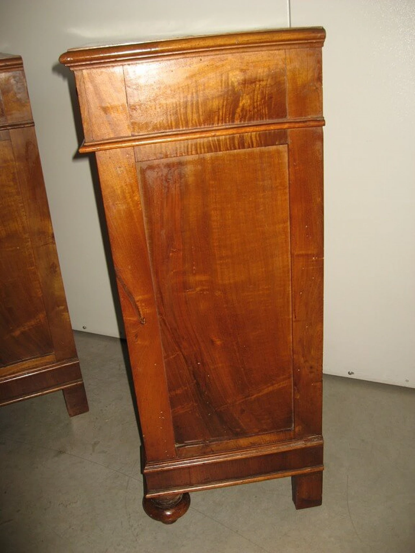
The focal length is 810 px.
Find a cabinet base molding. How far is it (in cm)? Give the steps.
Pixel: (234, 467)
Opposite edges: (146, 481), (322, 455)
Size in pixels = √((322 - 146)² + (481 - 455)²) = 178 px
Actual size ≈ 37.1 cm
Distance from the camera = focal length × actual size / size in pixels = 810 × 37.1 / 178 = 168.8 cm
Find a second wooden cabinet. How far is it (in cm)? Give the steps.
Pixel: (217, 250)
Opposite edges: (197, 38), (237, 483)
Size in pixels = √((237 - 197)² + (483 - 38)²) = 447 px
Actual size ≈ 82.3 cm
Distance from the camera = focal length × actual size / size in pixels = 810 × 82.3 / 447 = 149.1 cm
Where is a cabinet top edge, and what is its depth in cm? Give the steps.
Pixel: (192, 45)
Opposite edges: (59, 58), (325, 33)
Size in pixels = √((325 - 59)² + (58 - 33)²) = 267 px
Actual size ≈ 44.7 cm
Distance from the camera = focal length × actual size / size in pixels = 810 × 44.7 / 267 = 135.6 cm
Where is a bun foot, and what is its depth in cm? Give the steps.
Pixel: (166, 507)
Opposite edges: (144, 510), (190, 503)
Size in pixels = √((190 - 144)² + (510 - 503)²) = 47 px
Actual size ≈ 9.8 cm
Distance from the camera = focal length × actual size / size in pixels = 810 × 9.8 / 47 = 168.9 cm
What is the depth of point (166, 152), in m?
1.419
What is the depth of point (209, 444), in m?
1.662
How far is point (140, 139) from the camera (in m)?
1.404
